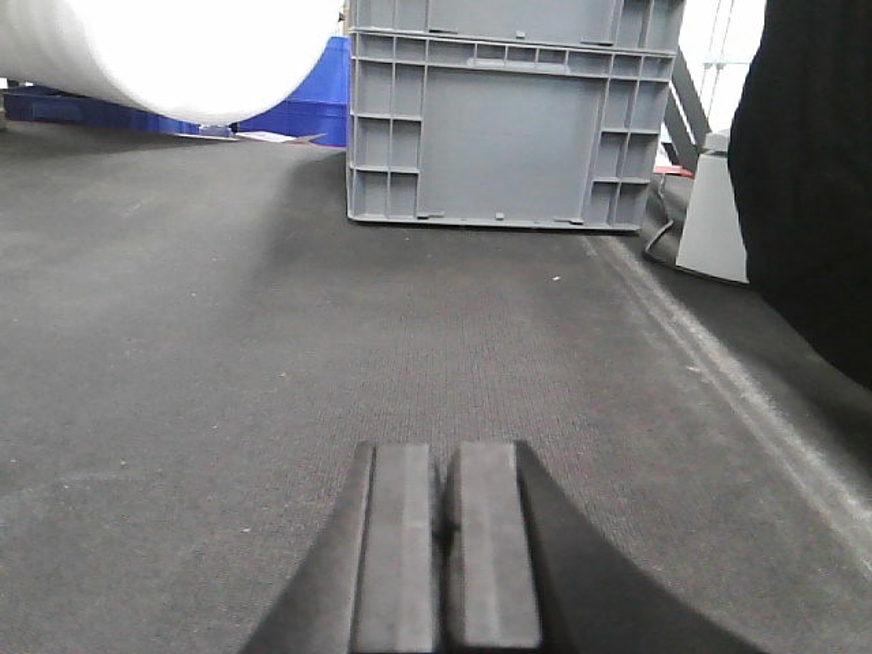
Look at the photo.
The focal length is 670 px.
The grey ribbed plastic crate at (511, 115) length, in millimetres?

Around 381 mm, longest side.

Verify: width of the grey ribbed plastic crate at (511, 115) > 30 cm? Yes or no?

No.

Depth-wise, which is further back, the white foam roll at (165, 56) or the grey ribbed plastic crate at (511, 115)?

The white foam roll is farther.

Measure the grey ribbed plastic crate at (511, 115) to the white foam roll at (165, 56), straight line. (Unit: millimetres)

It comes to 674 mm.

